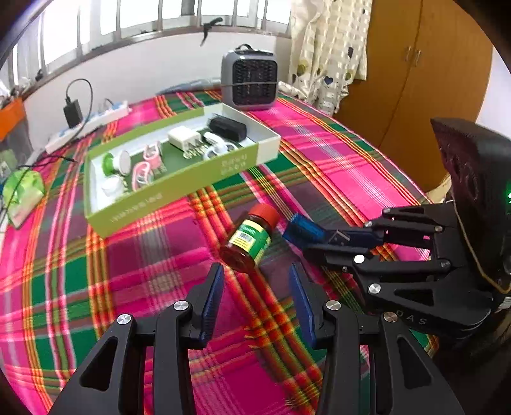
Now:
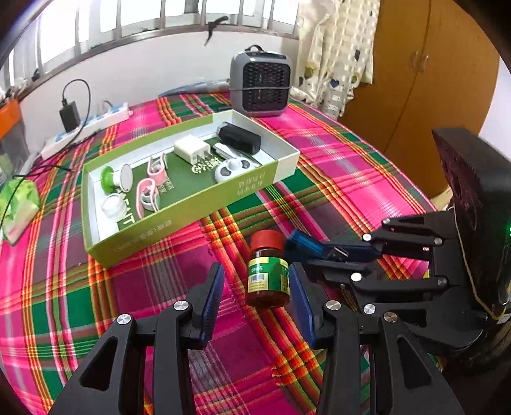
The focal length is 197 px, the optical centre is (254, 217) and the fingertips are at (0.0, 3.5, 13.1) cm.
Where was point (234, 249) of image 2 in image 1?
[216, 219]
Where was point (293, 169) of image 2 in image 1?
[275, 153]
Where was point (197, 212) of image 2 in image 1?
[183, 186]
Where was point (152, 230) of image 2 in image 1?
[144, 202]
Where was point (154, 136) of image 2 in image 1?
[150, 127]
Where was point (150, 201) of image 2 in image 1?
[145, 180]
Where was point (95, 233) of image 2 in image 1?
[94, 208]
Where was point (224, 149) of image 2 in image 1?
[213, 138]
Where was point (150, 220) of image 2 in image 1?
[143, 192]
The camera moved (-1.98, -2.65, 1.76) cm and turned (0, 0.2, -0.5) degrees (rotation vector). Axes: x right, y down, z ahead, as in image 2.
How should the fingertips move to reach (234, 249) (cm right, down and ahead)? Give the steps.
Same point in image 1: (216, 219)
Lens distortion: small
Corrected for the turn = (216, 219) rotated by (0, -0.2, 0.5) degrees = (215, 219)
Parallax in y = 219 - 249 = -30 px
Pixels from centre = 219 - 217 = 2 px
Depth = (focal length · move down - pixels from centre · move ahead) / parallax = (197 · (-2.65) - 2 · 1.76) / (-30) = (-522.05 - 3.52) / (-30) = -525.57 / (-30) = 17.5 cm
Right of the camera = (x - centre x) · depth / focal length = (234 - 254) · 17.5 / 197 = -1.8 cm
Down from the camera = (y - centre y) · depth / focal length = (249 - 217) · 17.5 / 197 = 2.8 cm
From the fingertips = (right, down, depth) - fingertips = (-1.8, 2.8, 17.5) - (0.0, 3.5, 13.1) = (-1.8, -0.7, 4.4) cm
Would closing now pinch that exact spot? no
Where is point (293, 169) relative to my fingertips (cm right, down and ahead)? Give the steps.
Same point in image 1: (275, 153)
Lens distortion: small
Corrected for the turn = (275, 153) rotated by (0, -0.2, 0.5) degrees = (275, 153)
Parallax in x = 275 - 293 = -18 px
Pixels from centre = 275 - 254 = 21 px
Depth = (focal length · move right - pixels from centre · move ahead) / parallax = (197 · (-1.98) - 21 · 1.76) / (-18) = (-390.06 - 36.96) / (-18) = -427.02 / (-18) = 23.7 cm
Right of the camera = (x - centre x) · depth / focal length = (293 - 254) · 23.7 / 197 = 4.7 cm
Down from the camera = (y - centre y) · depth / focal length = (169 - 217) · 23.7 / 197 = -5.8 cm
From the fingertips = (right, down, depth) - fingertips = (4.7, -5.8, 23.7) - (0.0, 3.5, 13.1) = (4.7, -9.3, 10.6) cm
Would closing now pinch that exact spot? no
